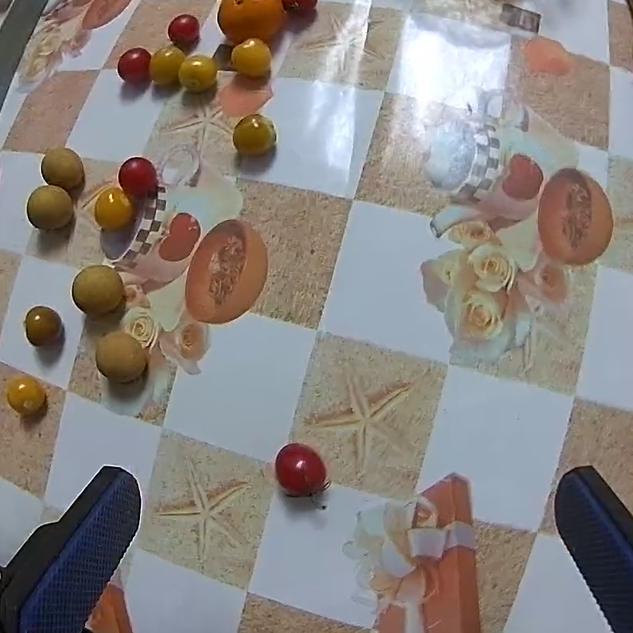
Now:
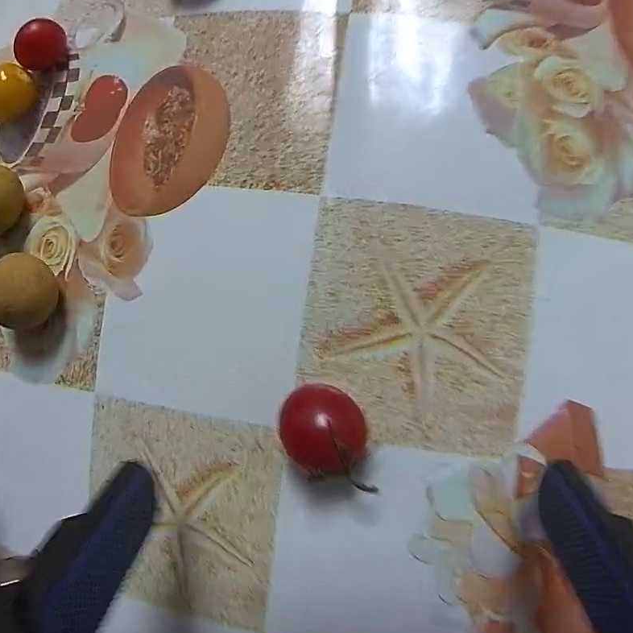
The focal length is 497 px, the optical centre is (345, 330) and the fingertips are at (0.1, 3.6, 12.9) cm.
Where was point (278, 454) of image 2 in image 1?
[272, 480]
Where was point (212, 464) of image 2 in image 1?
[231, 481]
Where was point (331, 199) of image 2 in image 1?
[323, 333]
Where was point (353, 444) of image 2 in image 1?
[315, 480]
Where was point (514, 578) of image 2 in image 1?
[407, 579]
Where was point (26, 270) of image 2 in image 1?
[127, 346]
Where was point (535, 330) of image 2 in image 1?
[435, 429]
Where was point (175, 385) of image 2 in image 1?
[213, 431]
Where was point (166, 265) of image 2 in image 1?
[218, 356]
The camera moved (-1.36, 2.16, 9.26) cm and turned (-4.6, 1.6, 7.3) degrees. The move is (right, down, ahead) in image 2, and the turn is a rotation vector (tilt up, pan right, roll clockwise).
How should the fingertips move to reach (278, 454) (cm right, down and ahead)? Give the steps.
Match in image 1: (272, 480)
Lens distortion: small
Corrected for the turn = (272, 480) rotated by (4.6, -1.6, -7.3) degrees = (276, 447)
Parallax in y = 447 - 454 = -7 px, too small to triangulate
Depth by eye ≈ 13.5 cm
Right of the camera ≈ -1.9 cm
Down from the camera ≈ 3.5 cm
Offset = (right, down, depth) - fingertips = (-1.9, 3.5, 13.5) - (0.1, 3.6, 12.9) = (-2.0, -0.1, 0.6) cm
Between the fingers? maybe
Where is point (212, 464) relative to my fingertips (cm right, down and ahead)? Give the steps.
Match in image 1: (231, 481)
Lens distortion: small
Corrected for the turn = (231, 481) rotated by (4.6, -1.6, -7.3) degrees = (236, 453)
Parallax in x = 236 - 212 = 24 px
Pixels from centre = 236 - 345 = -109 px
Depth = (focal length × move right - pixels from centre × move ahead) / parallax = (497 × (-1.36) - (-109) × 9.26) / 24 = (-675.92 - (-1009.34)) / 24 = 333.42 / 24 = 13.9 cm
Right of the camera ≈ -3.9 cm
Down from the camera ≈ 3.9 cm
Offset = (right, down, depth) - fingertips = (-3.9, 3.9, 13.9) - (0.1, 3.6, 12.9) = (-4.0, 0.3, 1.0) cm
Between the fingers? maybe
